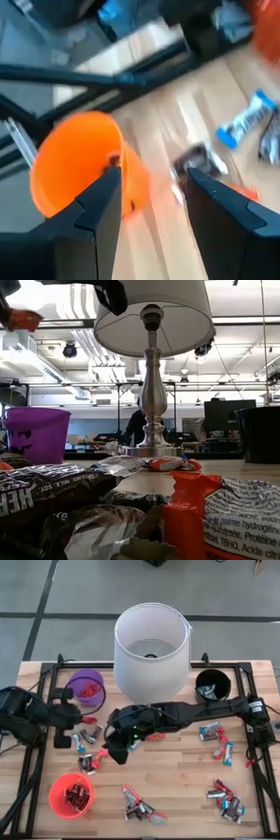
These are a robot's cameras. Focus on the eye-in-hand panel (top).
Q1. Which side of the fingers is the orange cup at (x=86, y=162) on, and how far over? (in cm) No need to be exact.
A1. left: 9

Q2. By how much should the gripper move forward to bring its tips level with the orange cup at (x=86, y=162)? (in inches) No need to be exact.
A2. 11

